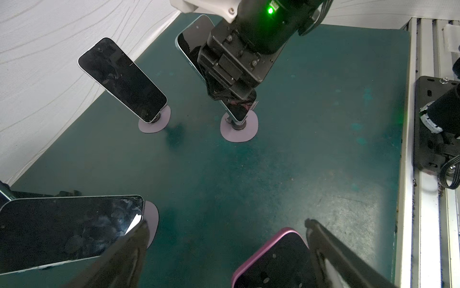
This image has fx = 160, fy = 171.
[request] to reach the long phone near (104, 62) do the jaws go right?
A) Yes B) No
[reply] B)
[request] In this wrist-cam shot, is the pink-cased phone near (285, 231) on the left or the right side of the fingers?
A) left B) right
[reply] B)
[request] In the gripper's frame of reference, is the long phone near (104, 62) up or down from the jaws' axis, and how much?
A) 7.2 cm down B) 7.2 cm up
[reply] B)
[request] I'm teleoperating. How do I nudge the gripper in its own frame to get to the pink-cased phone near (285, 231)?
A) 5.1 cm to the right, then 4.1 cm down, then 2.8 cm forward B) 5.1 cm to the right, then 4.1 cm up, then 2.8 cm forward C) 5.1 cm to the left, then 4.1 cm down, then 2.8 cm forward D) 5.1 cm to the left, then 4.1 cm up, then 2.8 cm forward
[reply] A)
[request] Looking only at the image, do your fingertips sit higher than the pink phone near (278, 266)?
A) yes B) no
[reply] A)
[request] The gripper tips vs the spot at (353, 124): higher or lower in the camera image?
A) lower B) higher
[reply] A)
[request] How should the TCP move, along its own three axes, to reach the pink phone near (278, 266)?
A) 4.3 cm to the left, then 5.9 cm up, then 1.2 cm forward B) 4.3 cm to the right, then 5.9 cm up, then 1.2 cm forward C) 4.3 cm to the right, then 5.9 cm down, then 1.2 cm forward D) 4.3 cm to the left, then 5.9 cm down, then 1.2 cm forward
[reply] C)
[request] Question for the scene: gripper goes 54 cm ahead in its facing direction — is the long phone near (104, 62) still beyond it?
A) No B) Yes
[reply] A)
